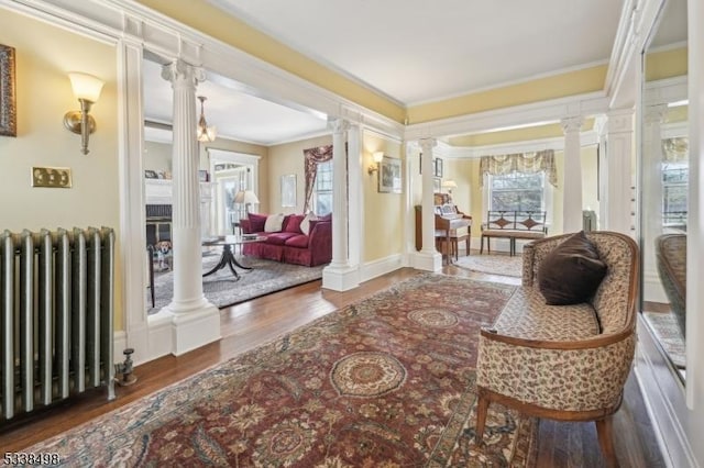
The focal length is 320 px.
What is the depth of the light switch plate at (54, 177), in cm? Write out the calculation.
Edges: (31, 177), (71, 177)
Physical span ≈ 23.5 cm
Span in pixels = 71 − 31 = 40 px
Depth = focal length × physical span ÷ span in pixels = 320 × 23.5 ÷ 40 = 188.0 cm
